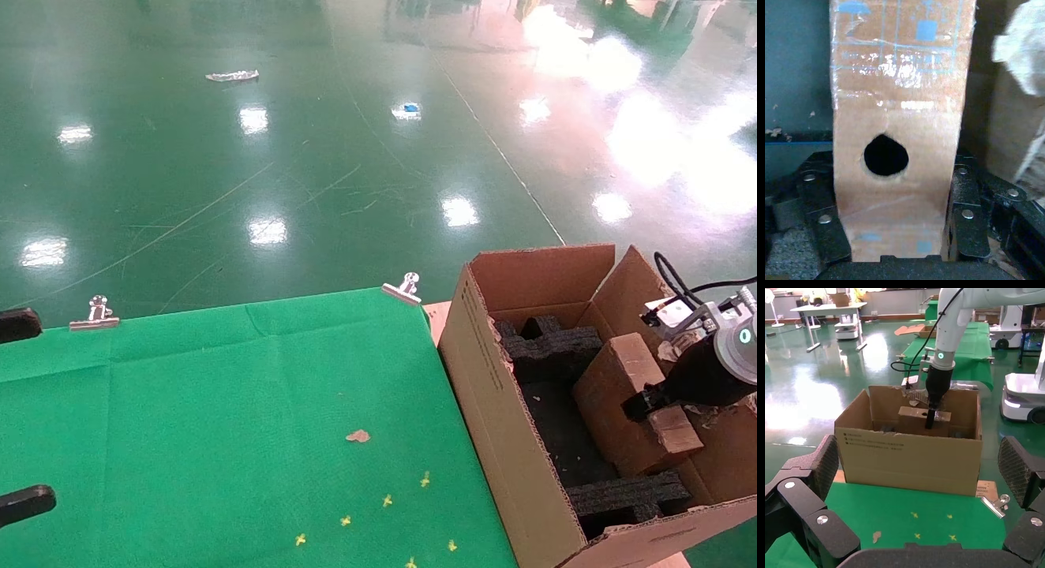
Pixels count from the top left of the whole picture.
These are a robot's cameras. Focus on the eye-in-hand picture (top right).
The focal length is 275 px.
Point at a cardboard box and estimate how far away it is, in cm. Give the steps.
Location: (899, 104)
Edges: (833, 120), (960, 120)
Span in the image = 960 - 833 = 127 px
Actual span ≈ 4.7 cm
Distance = focal length × actual span / span in the image = 275 × 4.7 / 127 = 10.2 cm
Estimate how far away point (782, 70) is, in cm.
22.9
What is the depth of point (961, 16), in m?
0.09
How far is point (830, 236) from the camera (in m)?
0.08
